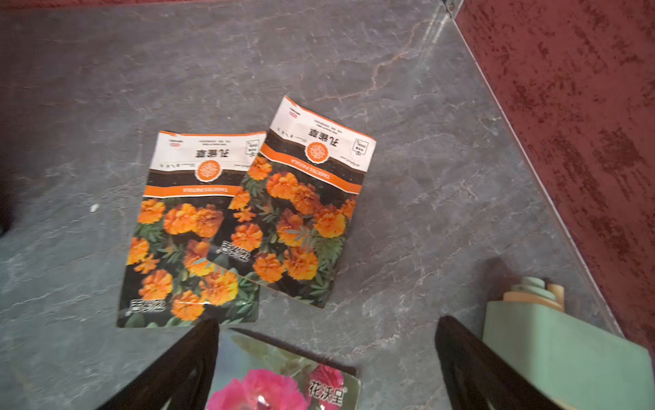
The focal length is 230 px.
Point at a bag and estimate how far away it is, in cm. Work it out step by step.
Position in the image: (183, 285)
Opposite edges: (187, 325), (194, 134)
Span in pixels = √((194 - 187)² + (325 - 134)²) = 191 px
True span ≈ 17.4 cm
Depth = focal length · true span / span in pixels = 230 · 17.4 / 191 = 21.0 cm
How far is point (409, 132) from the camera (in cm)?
26.5
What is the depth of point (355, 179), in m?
0.239
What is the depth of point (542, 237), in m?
0.227
